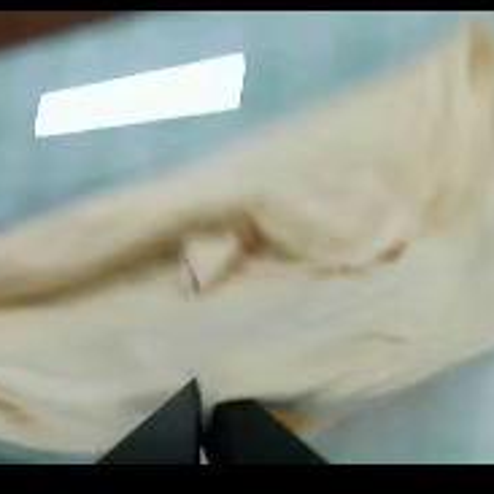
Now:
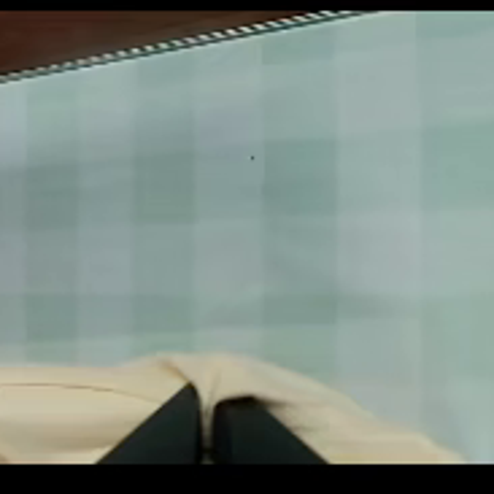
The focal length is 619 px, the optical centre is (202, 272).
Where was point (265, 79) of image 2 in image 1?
out of view
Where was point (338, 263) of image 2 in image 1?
out of view
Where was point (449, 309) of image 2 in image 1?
out of view
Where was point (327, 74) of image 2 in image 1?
out of view
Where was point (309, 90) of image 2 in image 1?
out of view
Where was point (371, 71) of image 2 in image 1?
out of view
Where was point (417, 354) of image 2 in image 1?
out of view
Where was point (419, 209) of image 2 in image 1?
out of view
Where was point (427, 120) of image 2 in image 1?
out of view
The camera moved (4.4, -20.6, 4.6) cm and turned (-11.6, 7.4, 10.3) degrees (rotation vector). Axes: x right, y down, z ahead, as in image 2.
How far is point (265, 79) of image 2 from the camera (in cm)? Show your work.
Same point in image 1: out of view, so can't triangulate
Estimated depth ≈ 31.3 cm
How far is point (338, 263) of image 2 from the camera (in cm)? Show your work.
Same point in image 1: out of view, so can't triangulate
Estimated depth ≈ 29.9 cm
